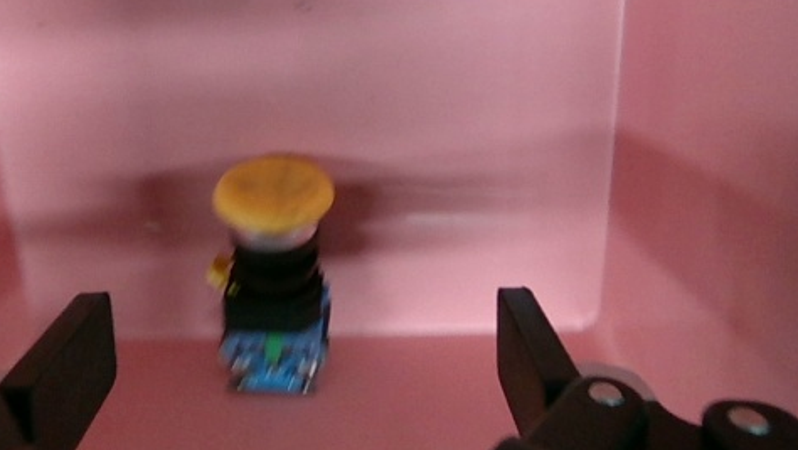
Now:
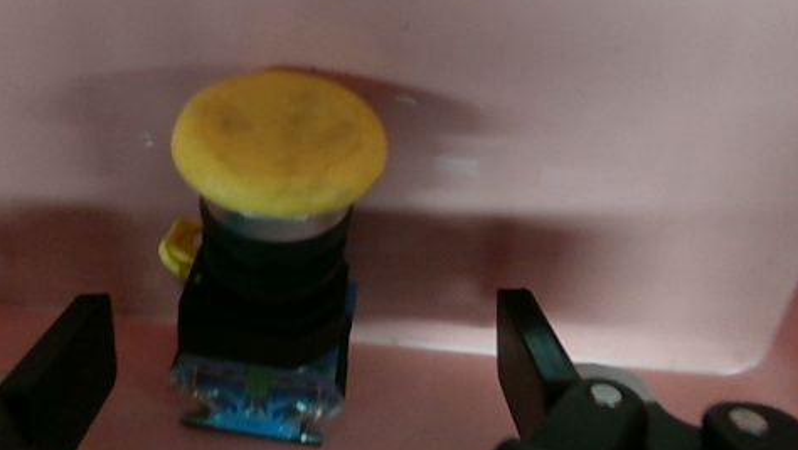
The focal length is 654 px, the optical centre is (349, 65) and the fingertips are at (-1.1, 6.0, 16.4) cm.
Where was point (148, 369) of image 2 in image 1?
[202, 363]
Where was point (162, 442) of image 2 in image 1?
[214, 406]
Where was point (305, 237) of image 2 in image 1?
[292, 247]
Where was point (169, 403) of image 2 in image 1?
[217, 378]
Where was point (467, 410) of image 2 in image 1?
[406, 368]
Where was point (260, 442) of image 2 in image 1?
[277, 398]
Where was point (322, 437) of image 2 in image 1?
[316, 389]
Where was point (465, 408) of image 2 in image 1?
[405, 367]
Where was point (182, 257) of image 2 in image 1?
[221, 276]
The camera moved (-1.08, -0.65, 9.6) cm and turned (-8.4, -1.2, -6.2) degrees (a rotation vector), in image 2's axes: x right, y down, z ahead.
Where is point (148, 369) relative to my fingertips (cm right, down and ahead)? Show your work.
In image 1: (202, 363)
Lens distortion: small
Corrected for the turn = (202, 363) rotated by (8.4, 1.2, 6.2) degrees = (199, 237)
Parallax in y = 237 - 369 = -132 px
Pixels from centre = 237 - 65 = 172 px
Depth = (focal length × move down - pixels from centre × move ahead) / parallax = (654 × (-0.65) - 172 × 9.6) / (-132) = (-425.1 - 1651.2) / (-132) = -2076.3 / (-132) = 15.7 cm
Right of the camera = (x - centre x) × depth / focal length = (148 - 349) × 15.7 / 654 = -4.8 cm
Down from the camera = (y - centre y) × depth / focal length = (369 - 65) × 15.7 / 654 = 7.3 cm
Offset = (right, down, depth) - fingertips = (-4.8, 7.3, 15.7) - (-1.1, 6.0, 16.4) = (-3.7, 1.3, -0.7) cm
If I closed now, would that point be between the fingertips? maybe
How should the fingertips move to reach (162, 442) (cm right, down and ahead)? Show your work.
In image 1: (214, 406)
Lens distortion: small
Corrected for the turn = (214, 406) rotated by (8.4, 1.2, 6.2) degrees = (207, 277)
Parallax in y = 277 - 442 = -165 px
Pixels from centre = 277 - 65 = 212 px
Depth = (focal length × move down - pixels from centre × move ahead) / parallax = (654 × (-0.65) - 212 × 9.6) / (-165) = (-425.1 - 2035.2) / (-165) = -2460.3 / (-165) = 14.9 cm
Right of the camera = (x - centre x) × depth / focal length = (162 - 349) × 14.9 / 654 = -4.3 cm
Down from the camera = (y - centre y) × depth / focal length = (442 - 65) × 14.9 / 654 = 8.6 cm
Offset = (right, down, depth) - fingertips = (-4.3, 8.6, 14.9) - (-1.1, 6.0, 16.4) = (-3.2, 2.6, -1.5) cm
If I closed now, would that point be between the fingertips? no
